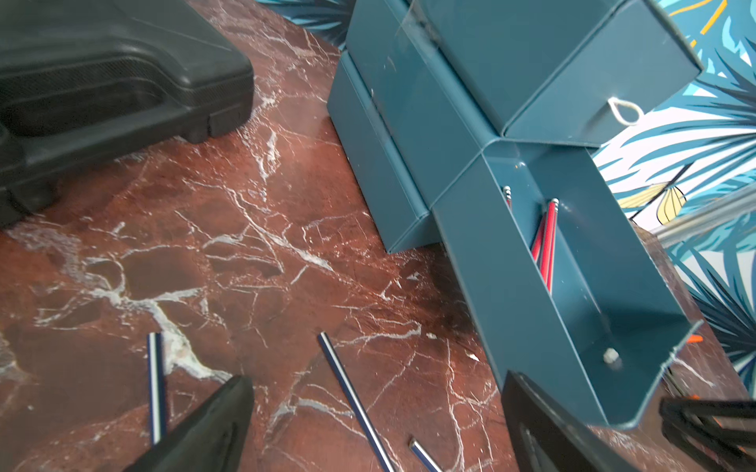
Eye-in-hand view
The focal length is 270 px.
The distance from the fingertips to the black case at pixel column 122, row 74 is 262 mm.
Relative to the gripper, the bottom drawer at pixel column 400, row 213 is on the right.
